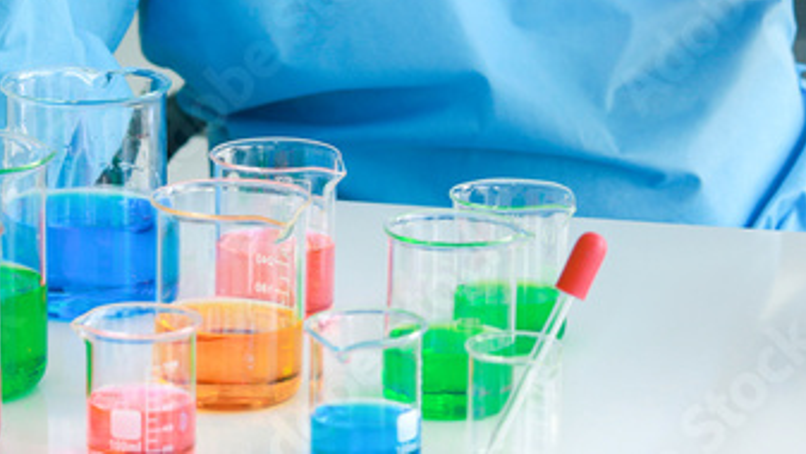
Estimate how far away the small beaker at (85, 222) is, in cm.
165.1
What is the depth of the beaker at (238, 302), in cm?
154.6
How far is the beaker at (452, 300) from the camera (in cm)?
156.3
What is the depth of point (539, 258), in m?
1.651
